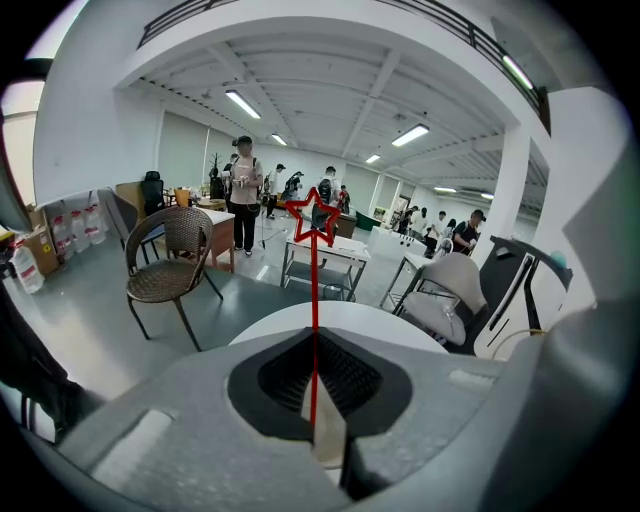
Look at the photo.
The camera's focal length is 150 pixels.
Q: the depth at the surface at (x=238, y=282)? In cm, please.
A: Depth: 128.7 cm.
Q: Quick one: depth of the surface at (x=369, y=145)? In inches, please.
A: I'd estimate 155.7 in.
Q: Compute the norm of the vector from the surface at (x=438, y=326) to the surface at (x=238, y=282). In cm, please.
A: My estimate is 153.6 cm.
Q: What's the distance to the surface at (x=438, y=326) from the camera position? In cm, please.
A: Maybe 64.6 cm.
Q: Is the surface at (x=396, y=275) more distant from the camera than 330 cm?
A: Nope
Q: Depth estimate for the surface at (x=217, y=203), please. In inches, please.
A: Roughly 135.0 in from the viewpoint.
